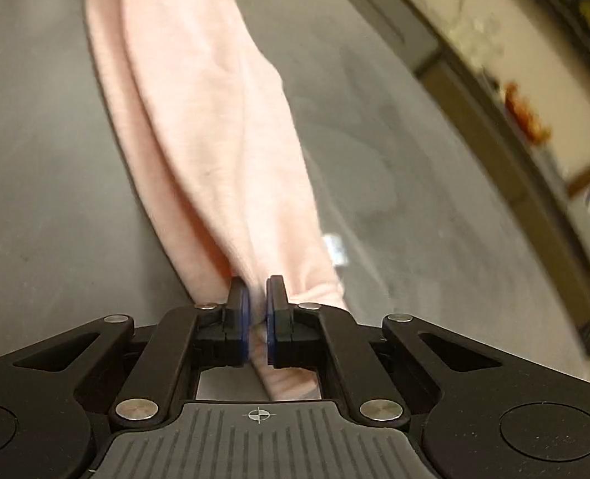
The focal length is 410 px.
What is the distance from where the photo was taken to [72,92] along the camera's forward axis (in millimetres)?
198

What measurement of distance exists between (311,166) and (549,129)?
4.966ft

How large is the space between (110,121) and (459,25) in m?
1.576

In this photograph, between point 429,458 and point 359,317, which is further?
point 359,317

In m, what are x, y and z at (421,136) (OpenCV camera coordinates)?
(0.159, -0.126, 0.493)

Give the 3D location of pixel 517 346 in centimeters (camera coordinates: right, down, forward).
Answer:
(24.4, 12.0, 40.2)

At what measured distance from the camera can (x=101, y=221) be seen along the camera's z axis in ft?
0.583

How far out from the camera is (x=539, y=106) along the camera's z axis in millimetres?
1455

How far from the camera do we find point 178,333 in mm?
87

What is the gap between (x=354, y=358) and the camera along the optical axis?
80mm

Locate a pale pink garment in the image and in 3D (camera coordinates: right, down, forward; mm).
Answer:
(198, 67), at (-58, -104, 234)

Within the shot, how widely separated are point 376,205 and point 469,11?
64.01 inches

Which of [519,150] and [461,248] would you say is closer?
[461,248]

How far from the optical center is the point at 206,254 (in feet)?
0.613

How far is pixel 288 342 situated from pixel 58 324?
0.101 metres

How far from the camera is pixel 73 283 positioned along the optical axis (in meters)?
0.155

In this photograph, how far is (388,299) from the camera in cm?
28.9

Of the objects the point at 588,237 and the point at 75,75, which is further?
the point at 588,237
